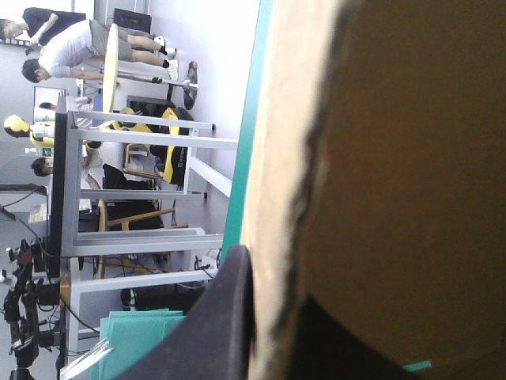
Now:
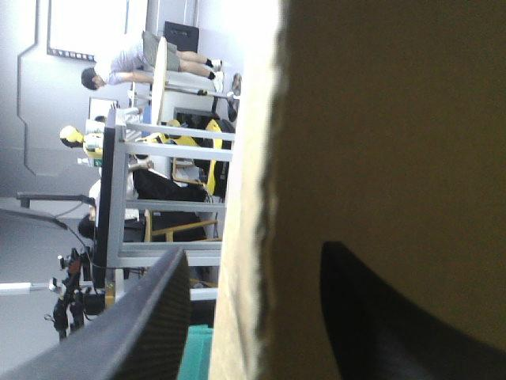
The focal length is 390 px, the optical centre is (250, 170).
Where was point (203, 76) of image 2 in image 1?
[156, 65]
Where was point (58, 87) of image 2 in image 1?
out of view
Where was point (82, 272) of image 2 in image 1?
[34, 263]
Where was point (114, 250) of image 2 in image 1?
[69, 240]
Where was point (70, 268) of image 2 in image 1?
[20, 260]
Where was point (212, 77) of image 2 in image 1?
[166, 65]
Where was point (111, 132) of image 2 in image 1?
[62, 118]
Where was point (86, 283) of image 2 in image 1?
[39, 274]
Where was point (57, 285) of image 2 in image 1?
[7, 276]
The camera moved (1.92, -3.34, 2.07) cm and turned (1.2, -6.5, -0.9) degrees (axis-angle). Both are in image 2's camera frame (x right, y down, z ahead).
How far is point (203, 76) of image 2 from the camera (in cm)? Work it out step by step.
In image 1: (156, 65)
Lens distortion: small
Without the rotation = (156, 65) rotated by (-1.2, 6.5, 0.9) degrees = (204, 75)
Shift in x = 204 − 203 = 1 px, too small to triangulate
Estimated depth ≈ 391.1 cm
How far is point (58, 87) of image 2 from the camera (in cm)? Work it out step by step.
In image 1: out of view, so can't triangulate
Estimated depth ≈ 556.9 cm
